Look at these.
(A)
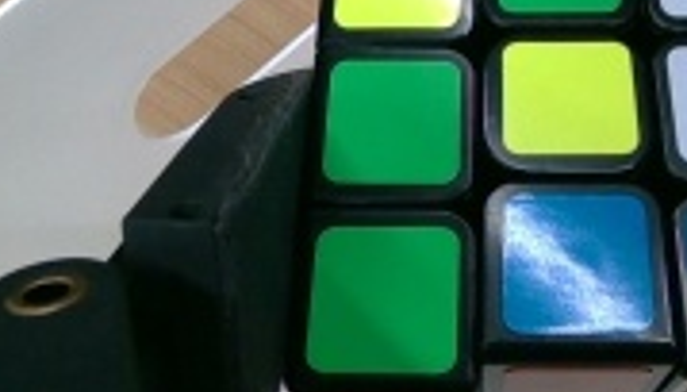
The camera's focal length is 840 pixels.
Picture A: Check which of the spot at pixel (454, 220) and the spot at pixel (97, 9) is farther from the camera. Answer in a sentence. Seen from the camera, of the spot at pixel (454, 220) and the spot at pixel (97, 9) the further one is the spot at pixel (97, 9).
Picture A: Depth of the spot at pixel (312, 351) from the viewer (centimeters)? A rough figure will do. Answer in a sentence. The image puts the spot at pixel (312, 351) at a depth of 9 cm.
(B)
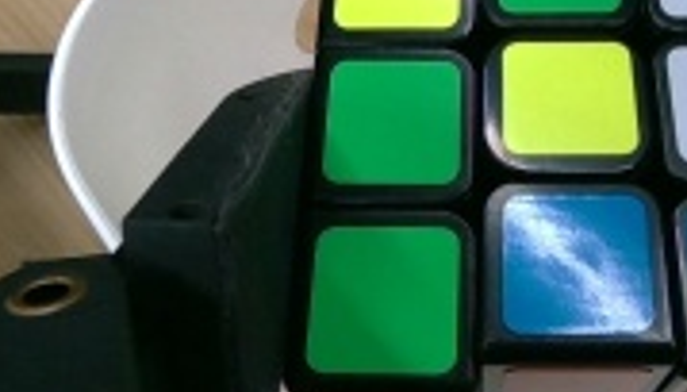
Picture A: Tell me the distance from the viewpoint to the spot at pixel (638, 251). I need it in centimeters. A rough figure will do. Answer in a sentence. Relative to the camera, the spot at pixel (638, 251) sits at a depth of 8 cm.
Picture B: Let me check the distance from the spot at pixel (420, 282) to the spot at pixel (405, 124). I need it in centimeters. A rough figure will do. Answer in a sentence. The direct distance between the spot at pixel (420, 282) and the spot at pixel (405, 124) works out to 2 cm.
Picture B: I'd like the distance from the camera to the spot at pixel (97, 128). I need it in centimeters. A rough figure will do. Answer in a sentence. The spot at pixel (97, 128) appears at a camera distance of 14 cm.
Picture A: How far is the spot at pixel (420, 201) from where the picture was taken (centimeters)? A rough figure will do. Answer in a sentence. Along the camera's viewing axis, the spot at pixel (420, 201) is 9 cm out.
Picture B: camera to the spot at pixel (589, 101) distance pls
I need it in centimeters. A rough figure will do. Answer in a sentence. The distance from the camera to the spot at pixel (589, 101) is 9 cm.
